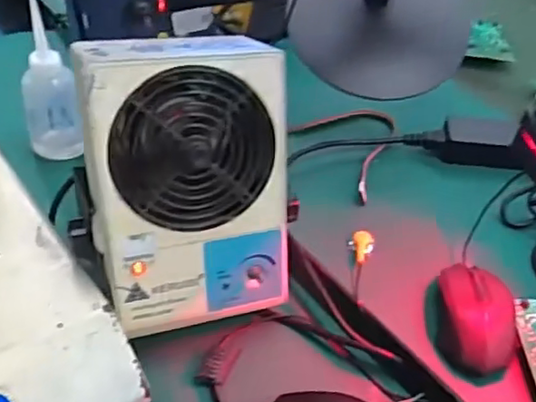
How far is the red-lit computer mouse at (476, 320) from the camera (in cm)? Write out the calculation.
Edges: (475, 265), (475, 378)
Actual size ≈ 9.6 cm
Size in pixels = 378 − 265 = 113 px
Focal length ≈ 630 px
Depth = focal length × actual size ÷ size in pixels = 630 × 9.6 ÷ 113 = 53.5 cm
